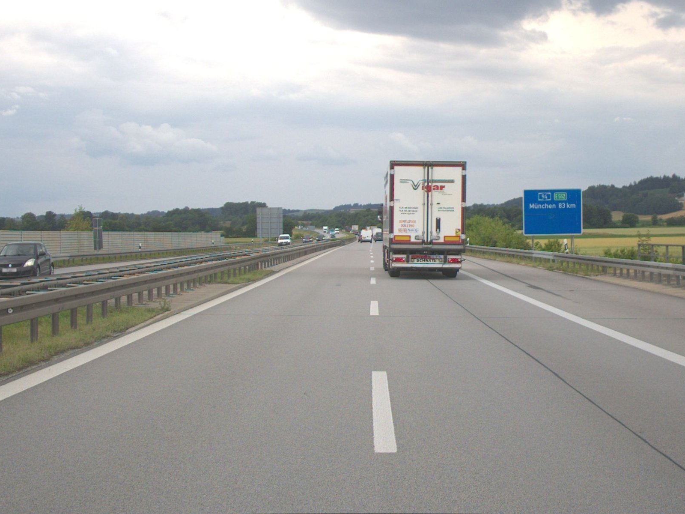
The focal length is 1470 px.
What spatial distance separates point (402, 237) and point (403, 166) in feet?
7.69

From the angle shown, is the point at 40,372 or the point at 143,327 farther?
the point at 143,327

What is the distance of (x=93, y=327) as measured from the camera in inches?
907

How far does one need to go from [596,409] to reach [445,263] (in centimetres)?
3574

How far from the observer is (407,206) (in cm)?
4840

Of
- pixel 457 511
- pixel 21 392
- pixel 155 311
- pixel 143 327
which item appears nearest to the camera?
pixel 457 511

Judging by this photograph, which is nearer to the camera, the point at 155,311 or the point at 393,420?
the point at 393,420

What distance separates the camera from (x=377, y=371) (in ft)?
54.5

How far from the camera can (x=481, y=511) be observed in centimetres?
827

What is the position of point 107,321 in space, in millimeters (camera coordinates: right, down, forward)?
(-3908, 1073, 24422)

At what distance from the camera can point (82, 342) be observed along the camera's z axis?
768 inches

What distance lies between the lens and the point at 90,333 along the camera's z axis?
2191cm

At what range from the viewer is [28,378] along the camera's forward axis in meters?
15.5

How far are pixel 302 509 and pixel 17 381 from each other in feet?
24.8

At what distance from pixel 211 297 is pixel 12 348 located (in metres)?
15.6

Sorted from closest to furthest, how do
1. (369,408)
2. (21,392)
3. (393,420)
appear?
(393,420) → (369,408) → (21,392)

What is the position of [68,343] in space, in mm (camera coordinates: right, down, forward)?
(-3635, 1139, 19488)

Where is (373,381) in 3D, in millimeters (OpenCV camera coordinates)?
(330, 1304, 15428)

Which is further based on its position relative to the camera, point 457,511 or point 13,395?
point 13,395

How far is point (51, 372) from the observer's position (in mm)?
16106

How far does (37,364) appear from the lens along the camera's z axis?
655 inches

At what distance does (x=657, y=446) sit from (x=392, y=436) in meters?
1.98

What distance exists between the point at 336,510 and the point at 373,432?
325cm
